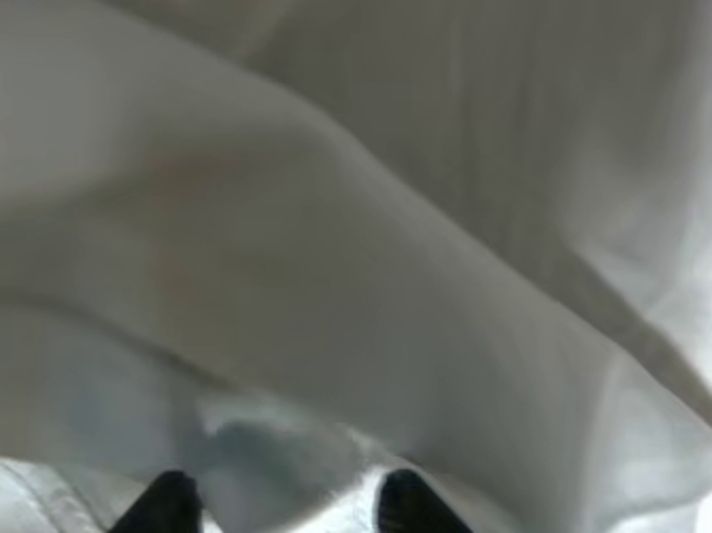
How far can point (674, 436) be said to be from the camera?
0.116 m

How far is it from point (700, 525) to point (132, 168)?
112mm

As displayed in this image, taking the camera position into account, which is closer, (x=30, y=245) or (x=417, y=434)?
(x=30, y=245)

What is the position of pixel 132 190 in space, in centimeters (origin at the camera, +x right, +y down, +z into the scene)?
(-2.7, -0.9, 8.1)

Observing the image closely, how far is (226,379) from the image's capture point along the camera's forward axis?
9.1 cm

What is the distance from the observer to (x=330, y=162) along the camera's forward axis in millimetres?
86

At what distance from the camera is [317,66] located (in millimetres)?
83

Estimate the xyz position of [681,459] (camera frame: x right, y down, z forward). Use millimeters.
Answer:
(53, 32, 118)

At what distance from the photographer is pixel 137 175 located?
81 mm

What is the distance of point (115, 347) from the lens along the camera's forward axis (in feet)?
0.284

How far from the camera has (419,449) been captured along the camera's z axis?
0.102 meters

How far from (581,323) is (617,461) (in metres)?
0.024

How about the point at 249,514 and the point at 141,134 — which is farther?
the point at 249,514

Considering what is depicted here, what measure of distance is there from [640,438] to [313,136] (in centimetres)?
7.2

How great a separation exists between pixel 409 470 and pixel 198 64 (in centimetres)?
5.9

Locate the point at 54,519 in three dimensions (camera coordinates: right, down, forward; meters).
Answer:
(-0.042, 0.035, 0.092)

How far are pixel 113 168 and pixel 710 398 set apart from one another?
0.331ft

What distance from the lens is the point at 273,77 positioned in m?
0.082

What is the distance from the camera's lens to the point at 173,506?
0.081 metres
